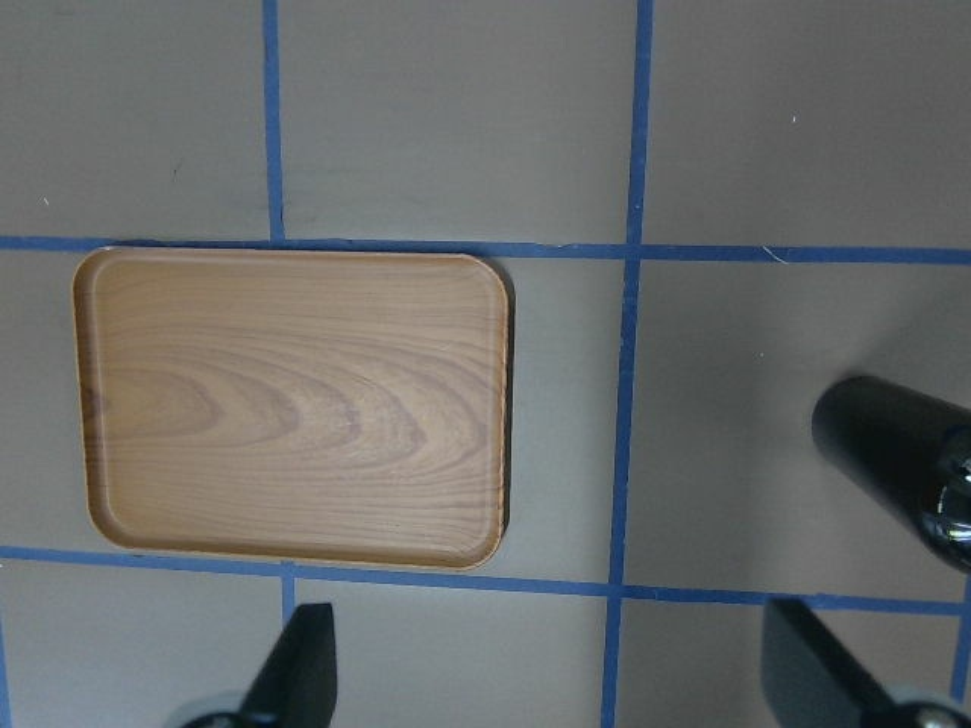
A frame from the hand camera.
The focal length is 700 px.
the wooden tray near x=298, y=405 z distance from camera: 50.0 centimeters
the wooden tray horizontal offset from tool tip: 14.9 centimeters left
